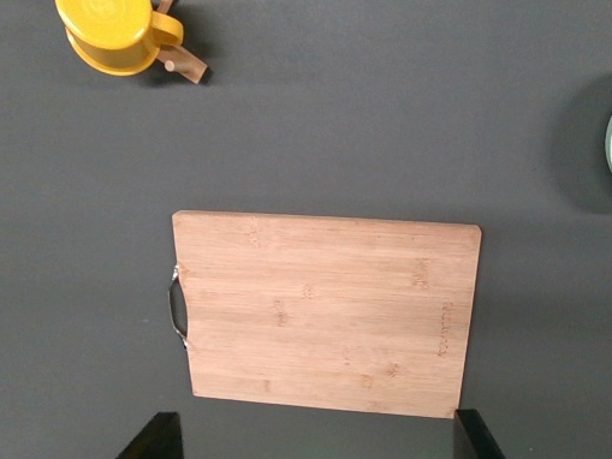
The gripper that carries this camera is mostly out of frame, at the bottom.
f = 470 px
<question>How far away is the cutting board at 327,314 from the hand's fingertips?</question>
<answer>365mm.</answer>
